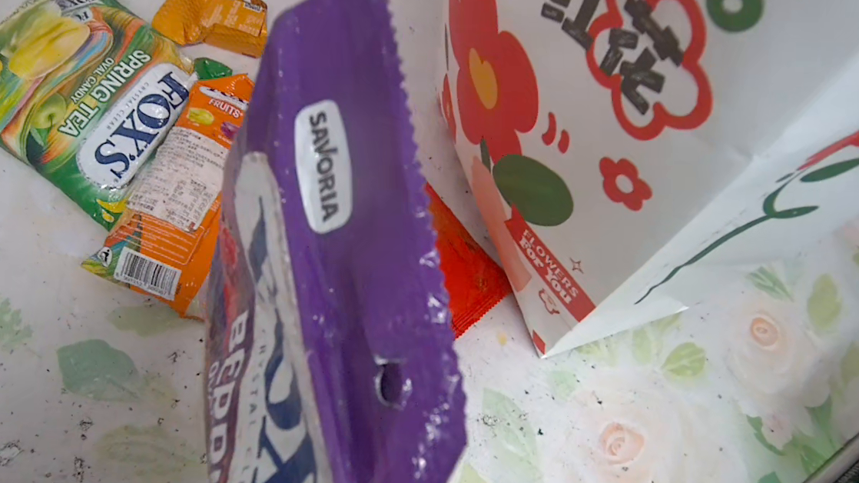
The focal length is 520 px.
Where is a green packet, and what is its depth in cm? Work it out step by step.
Pixel: (72, 84)
Edge pixels: (15, 156), (120, 3)
Size in the image = √((120 - 15)² + (156 - 3)²) = 186 px
Real size ≈ 11.9 cm
Depth = focal length · real size / size in the image = 520 · 11.9 / 186 = 33.3 cm
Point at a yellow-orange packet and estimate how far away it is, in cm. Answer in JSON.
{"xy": [154, 257], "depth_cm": 29.2}
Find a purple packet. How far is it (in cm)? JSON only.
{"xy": [328, 116], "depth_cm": 9.4}
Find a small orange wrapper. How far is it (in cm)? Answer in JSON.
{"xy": [200, 16], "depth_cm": 38.0}
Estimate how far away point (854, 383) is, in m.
0.379
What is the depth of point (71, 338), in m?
0.299
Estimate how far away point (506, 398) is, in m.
0.329
